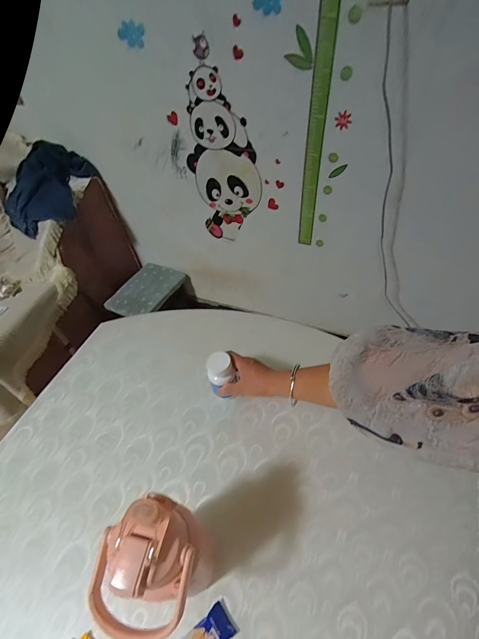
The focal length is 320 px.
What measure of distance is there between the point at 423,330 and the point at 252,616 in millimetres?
456

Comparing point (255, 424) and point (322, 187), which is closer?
point (255, 424)

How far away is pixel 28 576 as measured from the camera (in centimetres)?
46.0

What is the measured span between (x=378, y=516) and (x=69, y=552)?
496 mm

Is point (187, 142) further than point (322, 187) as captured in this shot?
Yes

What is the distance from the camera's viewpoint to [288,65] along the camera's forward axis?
1003 millimetres

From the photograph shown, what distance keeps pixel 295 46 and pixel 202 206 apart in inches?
22.78

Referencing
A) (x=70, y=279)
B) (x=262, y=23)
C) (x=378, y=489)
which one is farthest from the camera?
(x=70, y=279)

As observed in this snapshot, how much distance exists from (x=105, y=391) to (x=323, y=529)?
499 mm

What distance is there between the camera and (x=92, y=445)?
59.3 centimetres

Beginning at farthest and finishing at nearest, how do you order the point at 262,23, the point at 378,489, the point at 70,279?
1. the point at 70,279
2. the point at 262,23
3. the point at 378,489

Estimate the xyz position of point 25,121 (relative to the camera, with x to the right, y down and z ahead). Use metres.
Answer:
(-0.856, -0.781, 1.387)

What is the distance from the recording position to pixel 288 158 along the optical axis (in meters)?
1.09

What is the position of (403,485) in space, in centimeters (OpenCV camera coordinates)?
(27.6, 28.0, 49.6)

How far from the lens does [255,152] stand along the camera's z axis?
1.11m

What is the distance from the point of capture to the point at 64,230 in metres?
1.33

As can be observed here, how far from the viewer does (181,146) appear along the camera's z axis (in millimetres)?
1219

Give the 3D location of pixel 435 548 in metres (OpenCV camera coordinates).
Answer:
(0.293, 0.344, 0.430)

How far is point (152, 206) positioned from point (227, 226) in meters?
0.35

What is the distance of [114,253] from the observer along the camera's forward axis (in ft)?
5.20

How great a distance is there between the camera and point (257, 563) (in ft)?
1.44

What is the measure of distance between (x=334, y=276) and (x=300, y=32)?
2.376 ft

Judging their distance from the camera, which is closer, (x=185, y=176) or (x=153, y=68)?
(x=153, y=68)
